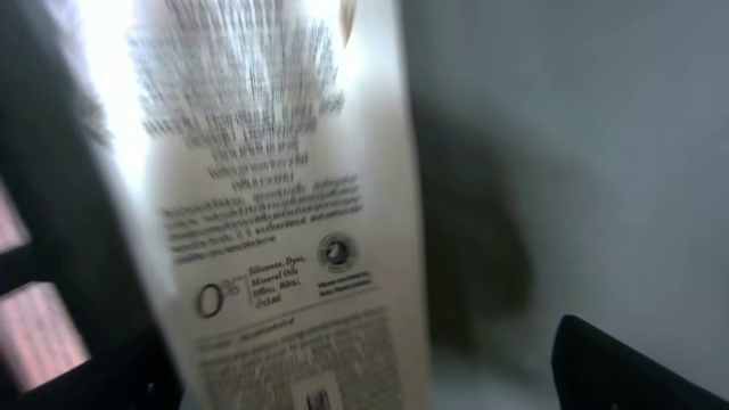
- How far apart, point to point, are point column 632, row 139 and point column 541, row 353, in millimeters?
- Approx. 74 mm.
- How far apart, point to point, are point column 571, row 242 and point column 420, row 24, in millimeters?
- Approx. 80 mm.
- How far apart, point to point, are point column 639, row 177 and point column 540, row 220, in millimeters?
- Approx. 29 mm.
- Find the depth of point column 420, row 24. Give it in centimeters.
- Approx. 10.6 cm.
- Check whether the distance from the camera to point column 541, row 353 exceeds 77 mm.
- Yes.
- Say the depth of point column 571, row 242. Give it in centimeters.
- Approx. 11.5 cm.
